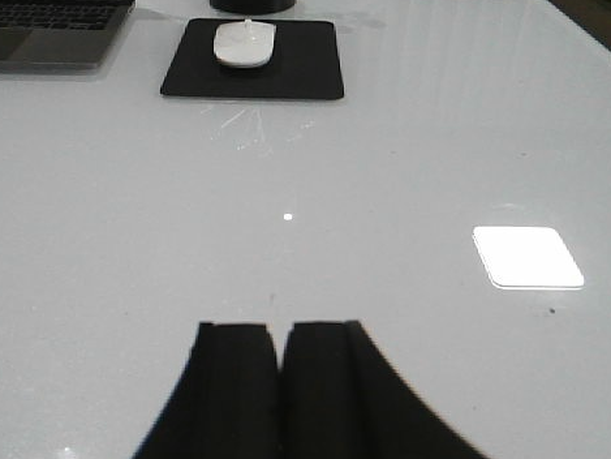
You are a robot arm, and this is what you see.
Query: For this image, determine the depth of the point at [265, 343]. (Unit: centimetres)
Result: 10.7 centimetres.
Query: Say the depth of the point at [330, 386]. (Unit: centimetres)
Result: 9.8 centimetres.
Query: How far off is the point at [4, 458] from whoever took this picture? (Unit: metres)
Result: 0.268 metres.
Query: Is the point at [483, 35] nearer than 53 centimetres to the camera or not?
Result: Nope.
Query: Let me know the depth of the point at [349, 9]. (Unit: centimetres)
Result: 76.6 centimetres.
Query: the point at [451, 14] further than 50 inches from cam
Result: Nope.
